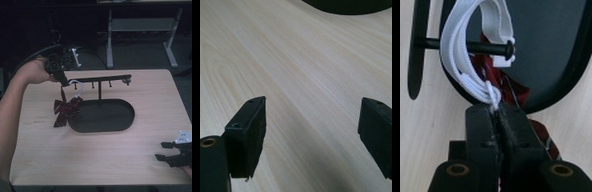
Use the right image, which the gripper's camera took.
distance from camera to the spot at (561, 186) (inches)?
2.6
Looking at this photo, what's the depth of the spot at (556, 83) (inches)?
12.1
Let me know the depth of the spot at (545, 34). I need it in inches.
11.9
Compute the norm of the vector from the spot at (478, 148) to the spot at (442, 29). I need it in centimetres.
24.3
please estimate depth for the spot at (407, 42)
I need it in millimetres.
306
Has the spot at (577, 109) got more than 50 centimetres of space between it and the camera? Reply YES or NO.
NO
